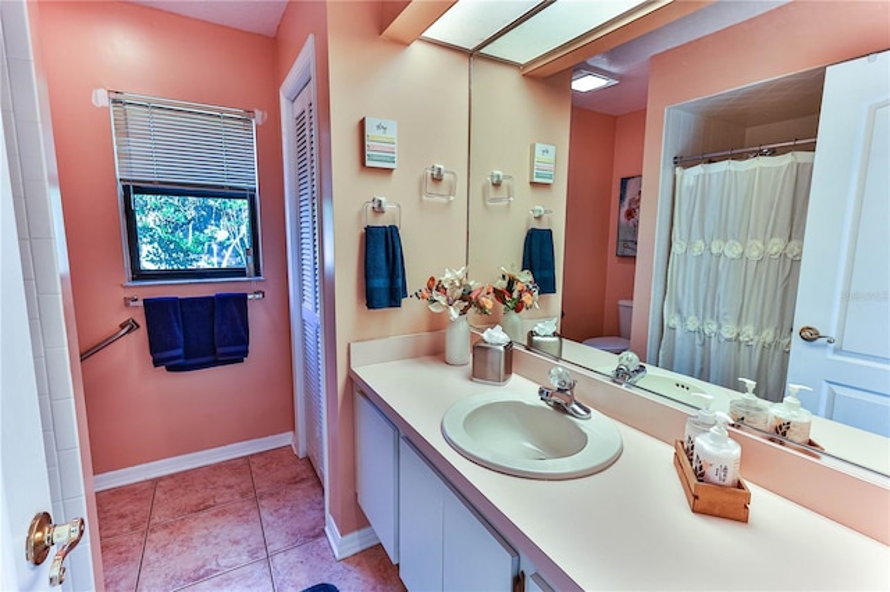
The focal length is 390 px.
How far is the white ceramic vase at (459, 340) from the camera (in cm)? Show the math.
Endpoints: (458, 316), (458, 366)
Actual size ≈ 21.6 cm
Size in the image = 366 − 316 = 50 px
Depth = focal length × actual size / size in the image = 390 × 21.6 / 50 = 168.5 cm
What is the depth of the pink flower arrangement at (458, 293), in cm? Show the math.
Endpoints: (411, 297), (492, 287)
Actual size ≈ 34.6 cm
Size in the image = √((492 − 411)² + (297 − 287)²) = 82 px
Depth = focal length × actual size / size in the image = 390 × 34.6 / 82 = 164.6 cm
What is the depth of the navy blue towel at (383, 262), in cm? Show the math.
Endpoints: (381, 225), (386, 308)
Actual size ≈ 34.0 cm
Size in the image = √((386 − 381)² + (308 − 225)²) = 83 px
Depth = focal length × actual size / size in the image = 390 × 34.0 / 83 = 159.8 cm
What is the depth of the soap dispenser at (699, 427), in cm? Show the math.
Endpoints: (705, 393), (690, 462)
Actual size ≈ 16.1 cm
Size in the image = √((705 − 690)² + (462 − 393)²) = 71 px
Depth = focal length × actual size / size in the image = 390 × 16.1 / 71 = 88.4 cm
